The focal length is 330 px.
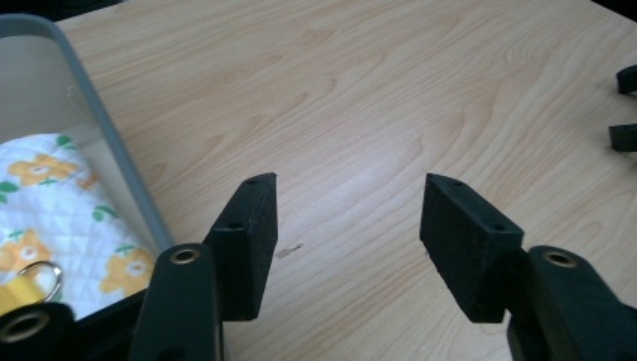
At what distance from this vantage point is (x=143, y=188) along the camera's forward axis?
138 millimetres

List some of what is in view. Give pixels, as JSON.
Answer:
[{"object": "metal ring", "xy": [41, 277]}]

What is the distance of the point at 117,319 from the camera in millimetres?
63

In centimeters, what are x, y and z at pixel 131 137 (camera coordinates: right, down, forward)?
(-15.1, -3.5, 26.2)

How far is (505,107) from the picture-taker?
0.956 feet

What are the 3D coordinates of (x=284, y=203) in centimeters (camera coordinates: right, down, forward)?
(-2.4, 1.6, 23.5)

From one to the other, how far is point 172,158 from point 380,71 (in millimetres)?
203

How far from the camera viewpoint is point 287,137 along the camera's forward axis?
26.6 cm

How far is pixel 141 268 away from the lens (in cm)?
17.6

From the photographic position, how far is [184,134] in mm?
265

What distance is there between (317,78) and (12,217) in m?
0.24

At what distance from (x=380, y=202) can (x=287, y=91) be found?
13.4 cm

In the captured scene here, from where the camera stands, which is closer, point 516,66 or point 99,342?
point 99,342

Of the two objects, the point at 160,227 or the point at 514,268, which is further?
the point at 160,227

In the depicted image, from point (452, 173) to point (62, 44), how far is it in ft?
0.88

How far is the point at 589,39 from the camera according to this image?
0.35m

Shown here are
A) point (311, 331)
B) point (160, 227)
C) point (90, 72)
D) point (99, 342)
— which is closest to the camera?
point (99, 342)

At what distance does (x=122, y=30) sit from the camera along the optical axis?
0.33 m
